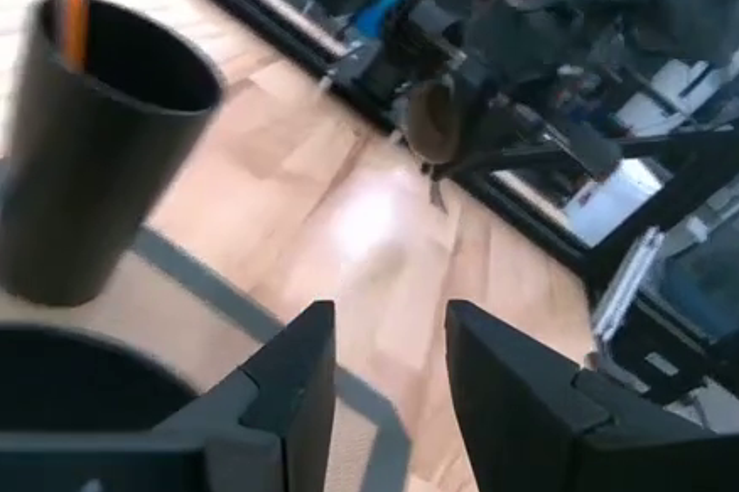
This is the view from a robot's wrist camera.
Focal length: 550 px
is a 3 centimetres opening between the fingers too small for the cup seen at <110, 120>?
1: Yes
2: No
1
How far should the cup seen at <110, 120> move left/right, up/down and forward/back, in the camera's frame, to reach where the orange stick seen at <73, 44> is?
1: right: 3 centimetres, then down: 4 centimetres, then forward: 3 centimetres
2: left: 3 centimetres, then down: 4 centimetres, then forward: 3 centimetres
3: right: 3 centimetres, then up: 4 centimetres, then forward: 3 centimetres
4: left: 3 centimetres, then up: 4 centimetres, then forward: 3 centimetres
4
